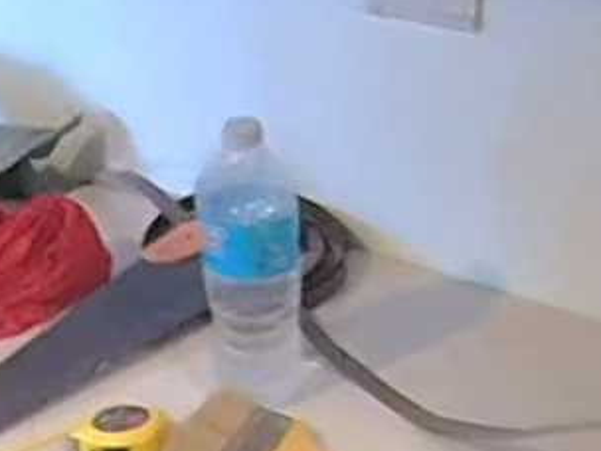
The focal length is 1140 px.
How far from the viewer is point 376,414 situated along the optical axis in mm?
969

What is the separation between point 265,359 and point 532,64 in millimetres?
394

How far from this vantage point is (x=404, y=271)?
47.08 inches

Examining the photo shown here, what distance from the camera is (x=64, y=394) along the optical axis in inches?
40.07

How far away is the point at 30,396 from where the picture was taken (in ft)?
3.304

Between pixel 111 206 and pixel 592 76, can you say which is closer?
pixel 592 76

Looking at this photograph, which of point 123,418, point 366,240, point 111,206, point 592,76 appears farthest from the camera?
point 111,206

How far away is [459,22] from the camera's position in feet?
3.457

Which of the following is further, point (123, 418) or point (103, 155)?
point (103, 155)

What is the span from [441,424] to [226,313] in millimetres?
203

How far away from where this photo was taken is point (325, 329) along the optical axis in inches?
42.41

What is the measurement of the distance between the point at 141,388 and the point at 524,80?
47.8cm

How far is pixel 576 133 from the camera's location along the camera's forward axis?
3.784 ft

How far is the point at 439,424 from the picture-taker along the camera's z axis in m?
0.955

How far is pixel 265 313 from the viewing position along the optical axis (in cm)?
96.3

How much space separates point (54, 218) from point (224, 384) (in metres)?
0.269

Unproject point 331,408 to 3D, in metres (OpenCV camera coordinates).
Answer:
(0.026, 0.156, 0.969)

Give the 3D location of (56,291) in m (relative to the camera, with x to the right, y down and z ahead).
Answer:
(-0.236, 0.064, 1.104)

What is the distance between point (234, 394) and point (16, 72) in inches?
26.49

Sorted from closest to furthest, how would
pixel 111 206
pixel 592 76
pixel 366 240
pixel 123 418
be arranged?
pixel 123 418 → pixel 592 76 → pixel 366 240 → pixel 111 206

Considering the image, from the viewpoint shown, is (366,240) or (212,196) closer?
(212,196)

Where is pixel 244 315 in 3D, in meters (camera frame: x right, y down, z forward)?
(-0.047, 0.074, 0.943)

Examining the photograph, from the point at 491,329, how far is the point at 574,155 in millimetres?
225
